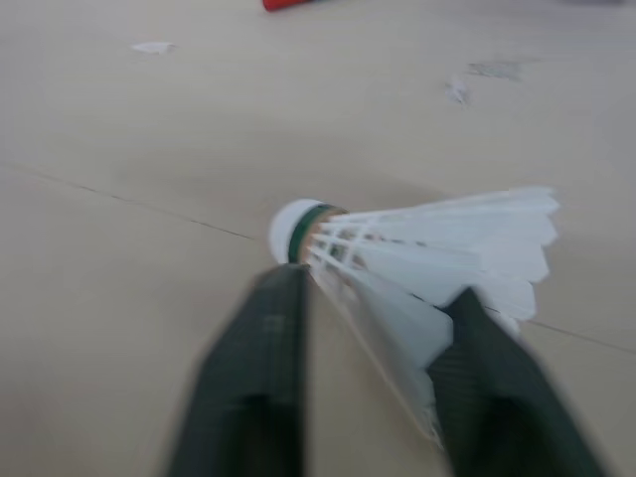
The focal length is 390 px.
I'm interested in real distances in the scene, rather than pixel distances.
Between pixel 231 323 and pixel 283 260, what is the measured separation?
0.04 metres

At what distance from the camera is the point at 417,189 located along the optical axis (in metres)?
0.13

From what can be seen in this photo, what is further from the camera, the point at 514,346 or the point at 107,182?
the point at 107,182

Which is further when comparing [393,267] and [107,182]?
[107,182]

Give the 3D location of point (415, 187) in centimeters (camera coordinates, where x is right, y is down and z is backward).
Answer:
(3.3, -1.9, -13.5)

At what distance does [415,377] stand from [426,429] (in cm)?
1.1

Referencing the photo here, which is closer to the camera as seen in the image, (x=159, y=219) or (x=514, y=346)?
(x=514, y=346)

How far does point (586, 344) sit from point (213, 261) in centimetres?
10.4

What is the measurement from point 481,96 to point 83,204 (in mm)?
170

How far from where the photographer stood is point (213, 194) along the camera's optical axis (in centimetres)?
14.1

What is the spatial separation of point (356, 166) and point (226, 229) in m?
0.05

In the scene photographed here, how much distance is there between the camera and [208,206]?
137 mm

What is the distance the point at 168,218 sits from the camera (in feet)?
0.44

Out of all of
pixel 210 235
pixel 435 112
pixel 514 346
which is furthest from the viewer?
pixel 435 112

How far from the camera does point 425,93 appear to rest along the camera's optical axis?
0.17m

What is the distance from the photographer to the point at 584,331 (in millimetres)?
96

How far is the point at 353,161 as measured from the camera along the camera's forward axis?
0.15m

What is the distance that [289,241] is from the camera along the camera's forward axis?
110mm

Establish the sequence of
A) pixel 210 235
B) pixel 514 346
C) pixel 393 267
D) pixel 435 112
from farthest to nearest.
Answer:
pixel 435 112 → pixel 210 235 → pixel 393 267 → pixel 514 346

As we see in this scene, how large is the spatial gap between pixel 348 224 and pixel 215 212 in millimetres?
53

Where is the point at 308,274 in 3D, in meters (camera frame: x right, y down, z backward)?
(-0.003, 0.008, -0.087)

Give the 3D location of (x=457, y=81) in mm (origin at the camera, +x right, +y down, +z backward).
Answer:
(64, -74, -180)

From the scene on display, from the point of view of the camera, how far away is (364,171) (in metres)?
0.14
